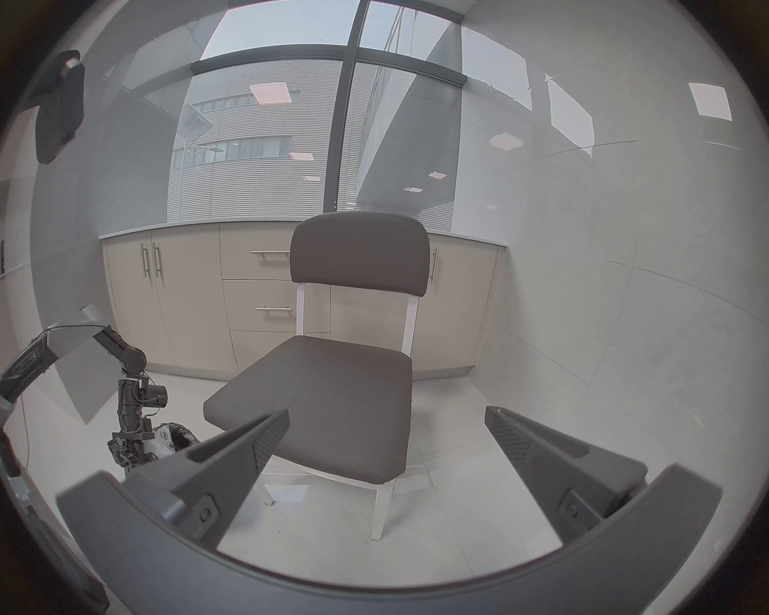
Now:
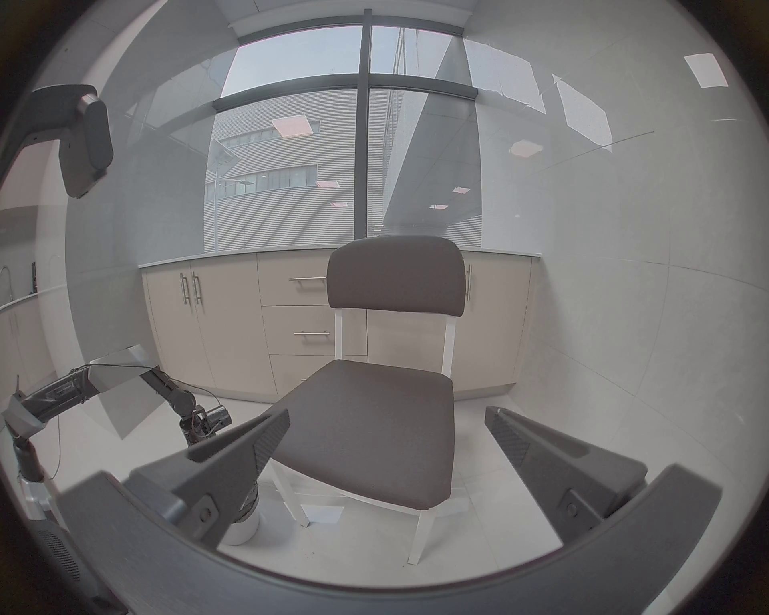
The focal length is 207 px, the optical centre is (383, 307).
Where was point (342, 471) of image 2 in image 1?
[299, 446]
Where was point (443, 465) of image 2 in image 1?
[400, 440]
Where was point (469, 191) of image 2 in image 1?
[445, 177]
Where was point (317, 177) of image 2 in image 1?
[290, 149]
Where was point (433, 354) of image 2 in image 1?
[393, 333]
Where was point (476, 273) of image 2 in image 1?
[442, 256]
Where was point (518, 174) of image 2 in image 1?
[495, 165]
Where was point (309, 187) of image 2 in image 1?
[282, 159]
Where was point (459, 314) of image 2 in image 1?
[421, 294]
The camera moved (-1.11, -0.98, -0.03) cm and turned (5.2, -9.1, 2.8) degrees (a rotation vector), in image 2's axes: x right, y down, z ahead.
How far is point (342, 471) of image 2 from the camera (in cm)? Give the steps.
Match in image 1: (299, 446)
Lens distortion: too large to triangulate
Estimated depth ~ 24.5 cm
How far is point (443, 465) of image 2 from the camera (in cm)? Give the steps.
Match in image 1: (400, 440)
Lens distortion: too large to triangulate
Estimated depth ~ 25.3 cm
